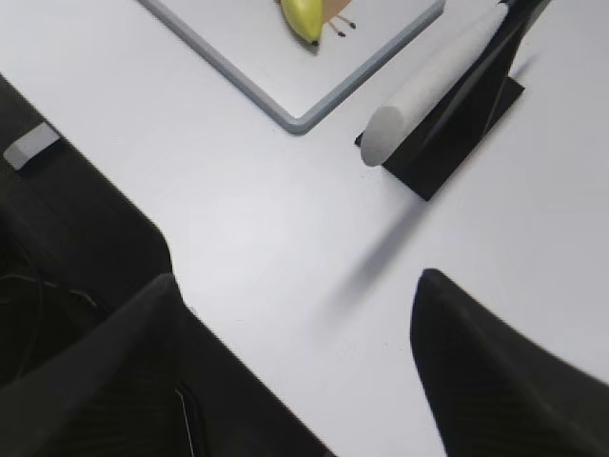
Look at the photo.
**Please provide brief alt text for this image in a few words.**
Robot gripper above a white tabletop

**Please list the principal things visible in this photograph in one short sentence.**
A white table holds a grey-rimmed tray with a yellow object in it and a white cylinder beside a black stand, with dark gripper fingers at the bottom edge.

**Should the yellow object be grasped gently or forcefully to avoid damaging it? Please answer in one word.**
Gently

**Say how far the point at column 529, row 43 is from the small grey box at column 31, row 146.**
44.1 in

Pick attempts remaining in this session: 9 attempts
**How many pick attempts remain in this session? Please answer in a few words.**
9 attempts

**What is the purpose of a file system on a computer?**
A file system organises how data is stored, named and retrieved on a storage device.

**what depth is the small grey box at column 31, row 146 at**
45.1 in

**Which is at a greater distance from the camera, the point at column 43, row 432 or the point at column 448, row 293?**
the point at column 448, row 293

